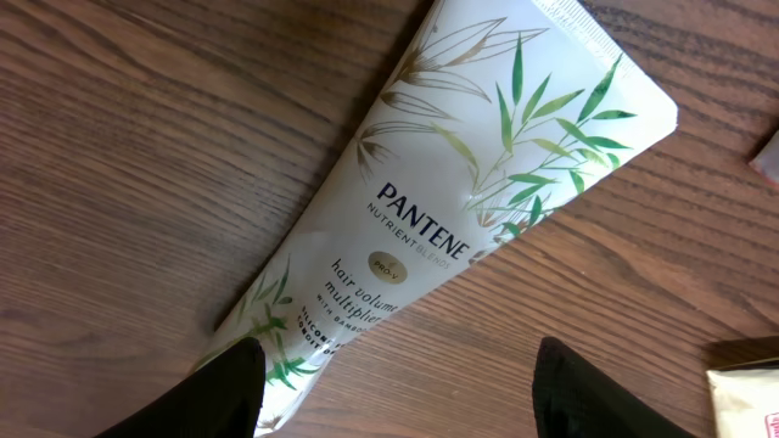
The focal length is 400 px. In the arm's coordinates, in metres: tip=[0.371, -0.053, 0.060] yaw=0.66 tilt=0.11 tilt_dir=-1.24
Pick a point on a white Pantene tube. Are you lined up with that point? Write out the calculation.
White Pantene tube: pixel (517, 108)
Spot straight below the gripper: (391, 286)
Offset right in the picture ≈ 0.034 m
Offset up in the picture ≈ 0.048 m
Picture right, in the arm's axes = (cos(yaw), sin(yaw)) = (cos(0.66), sin(0.66)) = (0.790, 0.613)
Picture up, in the arm's axes = (-sin(yaw), cos(yaw)) = (-0.613, 0.790)
Move = offset right × picture right + offset up × picture up = 0.034 × (0.790, 0.613) + 0.048 × (-0.613, 0.790) = (-0.003, 0.059) m
New position = tip + move = (0.371, -0.053) + (-0.003, 0.059) = (0.368, 0.006) m
Length of the move = √((-0.003)² + 0.059²) = 0.059 m
Lined up (within 0.02 m)? 0.059 ≥ 0.02, so no
